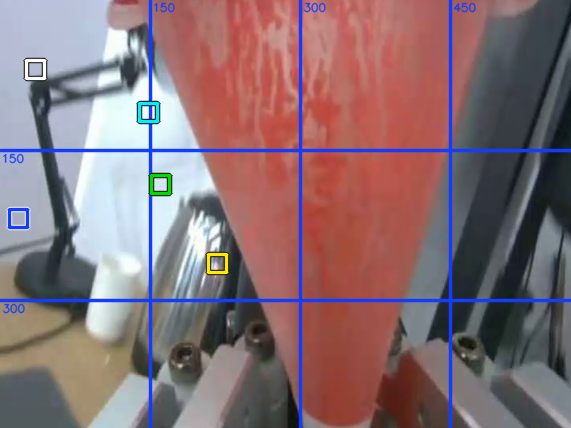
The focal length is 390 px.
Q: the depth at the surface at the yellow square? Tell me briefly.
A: Depth: 58cm.
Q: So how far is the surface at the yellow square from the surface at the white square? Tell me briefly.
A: About 69cm, straight-line.
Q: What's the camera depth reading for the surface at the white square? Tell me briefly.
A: That's 93cm.
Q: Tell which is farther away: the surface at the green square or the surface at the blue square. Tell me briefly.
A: That would be the surface at the blue square.
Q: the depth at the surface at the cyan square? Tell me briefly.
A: 88cm or so.
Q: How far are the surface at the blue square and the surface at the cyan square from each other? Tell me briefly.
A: Close to 45cm.
